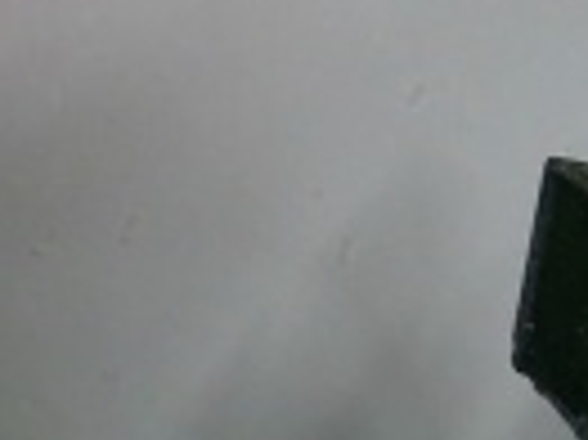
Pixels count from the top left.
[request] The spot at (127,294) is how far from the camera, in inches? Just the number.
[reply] 5.0
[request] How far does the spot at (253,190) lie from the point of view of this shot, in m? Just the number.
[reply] 0.138
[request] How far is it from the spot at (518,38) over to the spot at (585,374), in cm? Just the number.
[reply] 7.7
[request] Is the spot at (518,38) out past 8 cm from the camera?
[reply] yes
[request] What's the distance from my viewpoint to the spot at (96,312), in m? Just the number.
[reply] 0.125
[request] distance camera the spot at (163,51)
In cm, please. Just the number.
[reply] 14.5
